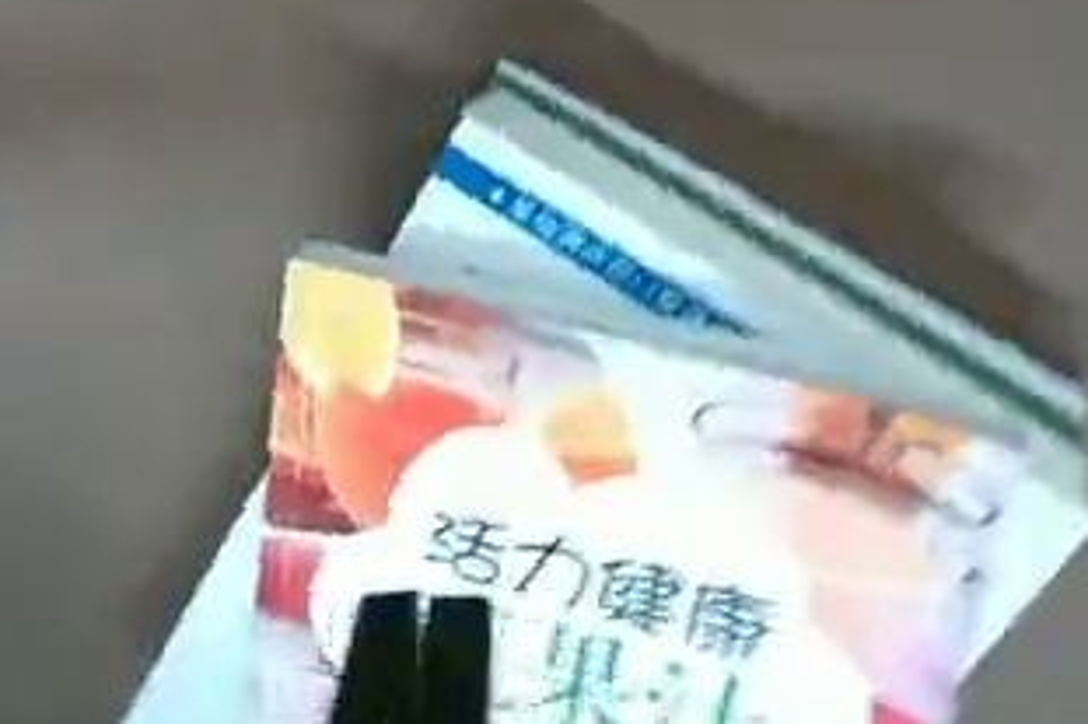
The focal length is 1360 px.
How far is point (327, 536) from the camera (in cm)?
34.1
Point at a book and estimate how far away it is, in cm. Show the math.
Position in the image: (722, 547)
Edges: (271, 474), (966, 639)
Span in pixels = sqrt((966 - 271)^2 + (639 - 474)^2) = 714 px
Real span: about 16.9 cm
Distance from the camera = focal length * real span / span in pixels = 1360 * 16.9 / 714 = 32.2 cm
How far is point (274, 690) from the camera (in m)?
0.35
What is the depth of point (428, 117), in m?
0.37
